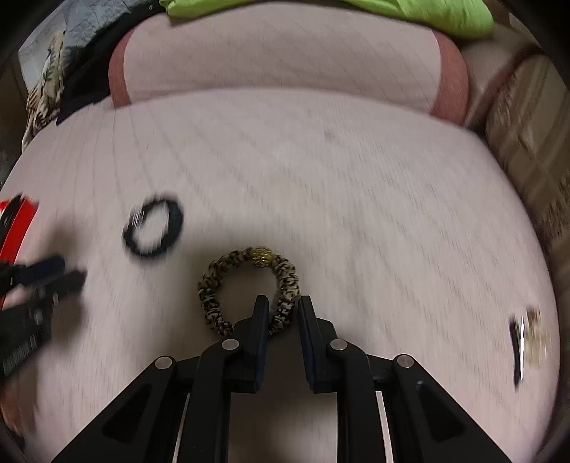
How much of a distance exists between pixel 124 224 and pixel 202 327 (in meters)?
0.113

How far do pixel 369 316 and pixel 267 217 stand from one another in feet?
0.318

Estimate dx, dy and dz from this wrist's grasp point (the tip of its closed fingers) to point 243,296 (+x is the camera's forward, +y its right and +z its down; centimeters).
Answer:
(0.1, -2.4, -0.5)

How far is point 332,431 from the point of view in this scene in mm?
89

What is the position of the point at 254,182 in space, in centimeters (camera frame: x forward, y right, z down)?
(17.3, -2.2, -5.2)

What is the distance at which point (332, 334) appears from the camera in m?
0.085

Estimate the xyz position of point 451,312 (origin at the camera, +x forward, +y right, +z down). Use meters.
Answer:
(0.121, 0.125, 0.049)

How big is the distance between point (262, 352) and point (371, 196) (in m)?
0.149

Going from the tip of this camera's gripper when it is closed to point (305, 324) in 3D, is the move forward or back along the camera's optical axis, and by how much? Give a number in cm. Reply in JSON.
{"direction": "back", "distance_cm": 3.9}

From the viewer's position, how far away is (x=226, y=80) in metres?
0.297

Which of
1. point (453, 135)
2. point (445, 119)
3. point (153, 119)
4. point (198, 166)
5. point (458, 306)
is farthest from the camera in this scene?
point (445, 119)

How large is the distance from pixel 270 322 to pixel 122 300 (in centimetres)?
10.7

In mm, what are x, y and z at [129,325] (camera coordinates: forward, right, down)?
(115, -103, 54)

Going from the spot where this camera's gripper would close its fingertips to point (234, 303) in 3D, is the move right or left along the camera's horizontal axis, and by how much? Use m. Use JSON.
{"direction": "left", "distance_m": 0.029}

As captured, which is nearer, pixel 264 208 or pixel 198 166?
pixel 264 208

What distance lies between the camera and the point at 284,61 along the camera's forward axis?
265mm

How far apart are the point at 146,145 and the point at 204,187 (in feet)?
0.409

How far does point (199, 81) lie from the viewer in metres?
0.297

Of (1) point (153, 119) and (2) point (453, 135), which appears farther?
(2) point (453, 135)

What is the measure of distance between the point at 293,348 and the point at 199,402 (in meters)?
0.077

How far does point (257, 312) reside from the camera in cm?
9.5

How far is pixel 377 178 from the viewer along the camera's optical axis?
7.05 inches

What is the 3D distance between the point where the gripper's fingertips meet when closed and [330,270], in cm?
3.8

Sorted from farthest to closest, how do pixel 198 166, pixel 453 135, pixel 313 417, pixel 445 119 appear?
pixel 445 119, pixel 453 135, pixel 198 166, pixel 313 417

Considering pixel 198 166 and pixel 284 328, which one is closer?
pixel 284 328

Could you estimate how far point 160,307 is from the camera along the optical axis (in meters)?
0.124

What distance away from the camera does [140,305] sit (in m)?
0.123
